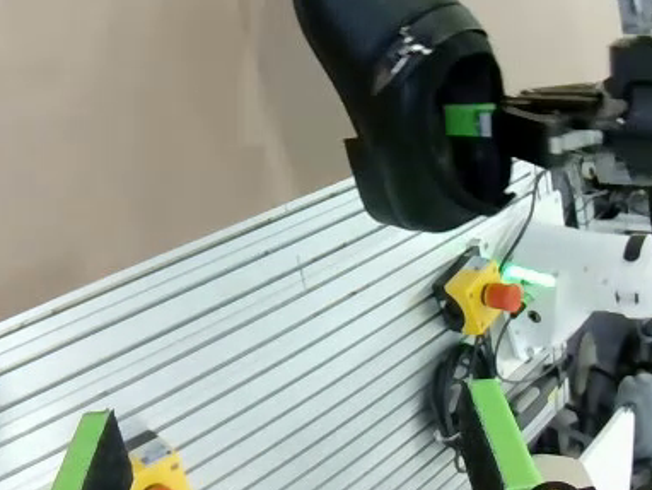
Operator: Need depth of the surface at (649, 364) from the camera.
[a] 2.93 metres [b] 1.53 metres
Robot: a
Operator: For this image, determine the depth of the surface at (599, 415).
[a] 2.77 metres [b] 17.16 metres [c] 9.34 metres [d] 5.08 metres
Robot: a
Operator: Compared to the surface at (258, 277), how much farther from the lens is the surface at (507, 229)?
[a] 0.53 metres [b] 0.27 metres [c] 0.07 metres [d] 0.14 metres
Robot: b
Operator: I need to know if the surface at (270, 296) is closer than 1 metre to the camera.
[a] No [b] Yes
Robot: b
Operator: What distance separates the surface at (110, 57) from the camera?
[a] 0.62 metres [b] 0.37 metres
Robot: b
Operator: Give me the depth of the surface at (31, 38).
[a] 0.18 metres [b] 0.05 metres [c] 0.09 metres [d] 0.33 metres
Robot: d
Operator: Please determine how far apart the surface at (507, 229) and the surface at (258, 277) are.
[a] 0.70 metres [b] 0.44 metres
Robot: b
